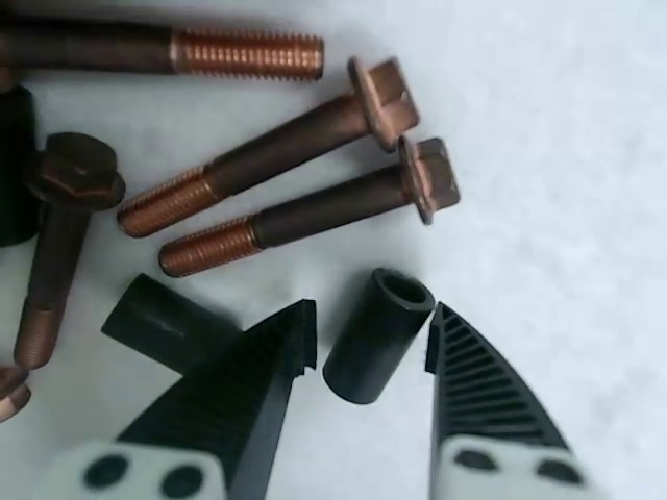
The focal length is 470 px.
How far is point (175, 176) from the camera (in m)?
0.111
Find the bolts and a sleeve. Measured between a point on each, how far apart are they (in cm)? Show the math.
Bolts: pixel (266, 155), depth ≈ 9.6 cm
Sleeve: pixel (375, 333), depth ≈ 11.4 cm
Difference in the image plane ≈ 4.6 cm
Depth difference = 11.4 - 9.6 = 1.8 cm
Distance = √(difference in the image plane² + depth difference²) = √(4.6² + 1.8²) = 4.9 cm
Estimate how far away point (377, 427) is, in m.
0.151
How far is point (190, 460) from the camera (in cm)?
7.5
